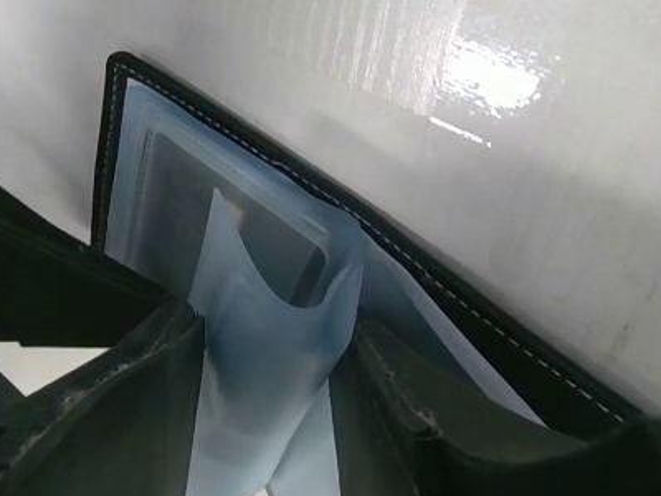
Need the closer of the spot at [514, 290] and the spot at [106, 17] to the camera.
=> spot at [514, 290]
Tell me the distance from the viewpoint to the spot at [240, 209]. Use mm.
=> 154
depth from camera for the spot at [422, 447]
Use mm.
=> 67
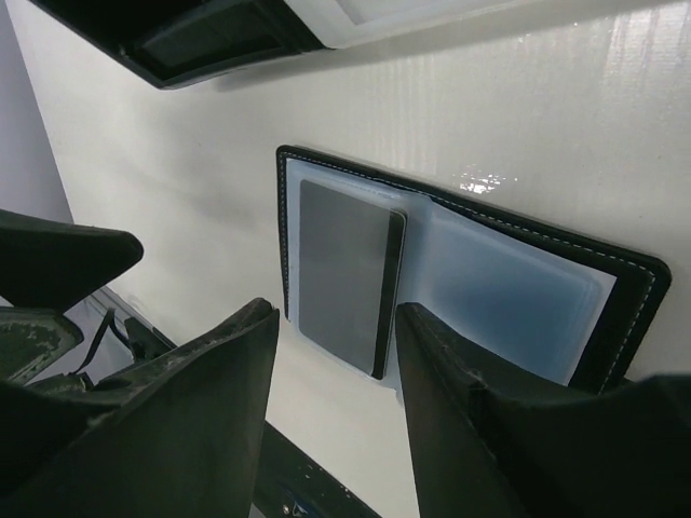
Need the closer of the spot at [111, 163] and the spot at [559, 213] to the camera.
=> spot at [559, 213]
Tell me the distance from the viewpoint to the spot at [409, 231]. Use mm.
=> 159
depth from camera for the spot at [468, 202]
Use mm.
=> 146
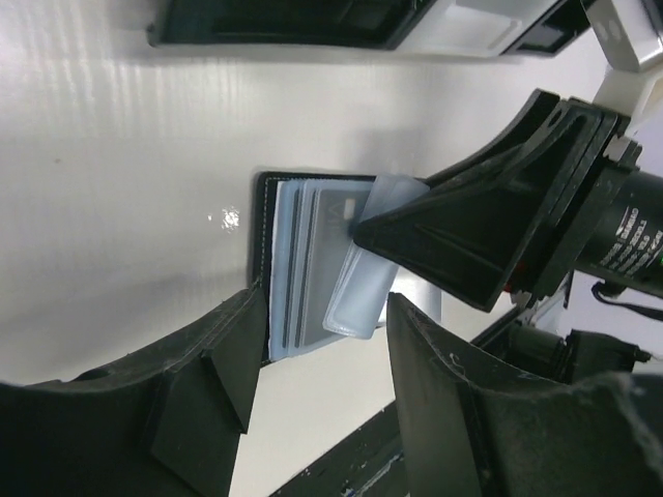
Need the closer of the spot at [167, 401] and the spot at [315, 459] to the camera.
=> spot at [167, 401]
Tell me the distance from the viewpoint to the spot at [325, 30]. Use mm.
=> 158
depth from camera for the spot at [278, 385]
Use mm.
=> 237
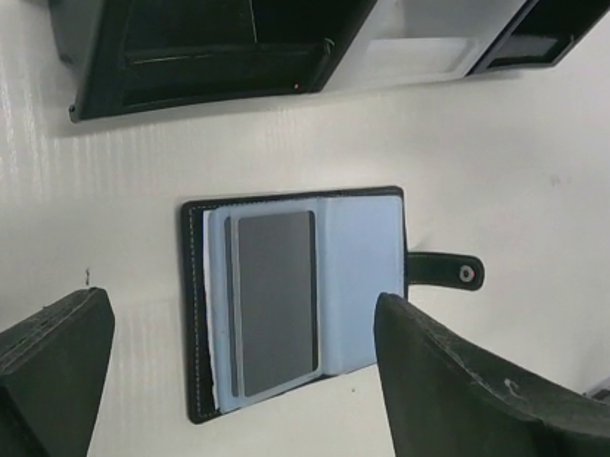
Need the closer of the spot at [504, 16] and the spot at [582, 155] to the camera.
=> spot at [504, 16]
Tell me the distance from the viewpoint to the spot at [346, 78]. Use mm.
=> 274
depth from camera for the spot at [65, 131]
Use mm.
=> 220
